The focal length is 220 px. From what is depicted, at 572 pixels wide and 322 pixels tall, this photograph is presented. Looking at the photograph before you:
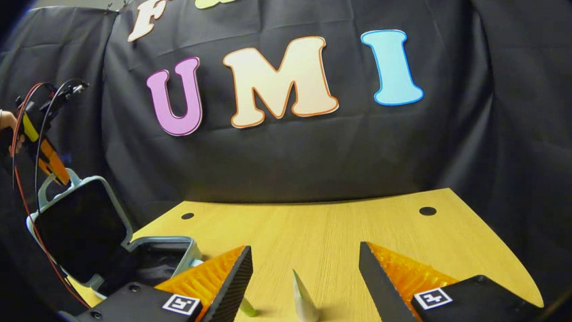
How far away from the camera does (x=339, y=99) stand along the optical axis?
0.662 m

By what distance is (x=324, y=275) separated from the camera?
41.5cm

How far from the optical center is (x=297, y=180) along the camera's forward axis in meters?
0.761

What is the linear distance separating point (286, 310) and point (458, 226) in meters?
0.499

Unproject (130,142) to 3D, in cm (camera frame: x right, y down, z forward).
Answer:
(-75.4, -9.1, 85.0)

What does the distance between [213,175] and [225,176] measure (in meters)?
0.056

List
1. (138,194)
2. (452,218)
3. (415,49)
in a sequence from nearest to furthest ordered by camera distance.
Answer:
(452,218) < (415,49) < (138,194)

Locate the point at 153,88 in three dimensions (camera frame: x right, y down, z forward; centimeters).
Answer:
(-58.3, -34.7, 76.3)

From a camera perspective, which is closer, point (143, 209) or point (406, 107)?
point (406, 107)

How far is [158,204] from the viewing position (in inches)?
37.17

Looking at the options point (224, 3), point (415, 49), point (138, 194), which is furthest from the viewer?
point (138, 194)

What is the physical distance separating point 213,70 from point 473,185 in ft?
3.700

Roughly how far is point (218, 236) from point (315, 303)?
0.407 m

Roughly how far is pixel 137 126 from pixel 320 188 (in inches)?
33.94

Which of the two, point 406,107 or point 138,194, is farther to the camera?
point 138,194

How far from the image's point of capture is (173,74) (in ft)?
2.430

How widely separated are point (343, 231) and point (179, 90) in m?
0.821

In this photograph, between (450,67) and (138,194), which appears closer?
(450,67)

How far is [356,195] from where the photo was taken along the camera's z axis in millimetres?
732

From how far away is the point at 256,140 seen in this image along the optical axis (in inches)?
29.55

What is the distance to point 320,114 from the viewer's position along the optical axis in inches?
27.02

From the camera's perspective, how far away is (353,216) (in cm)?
63.4

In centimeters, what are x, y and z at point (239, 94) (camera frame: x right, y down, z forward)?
(-16.6, -26.1, 72.1)
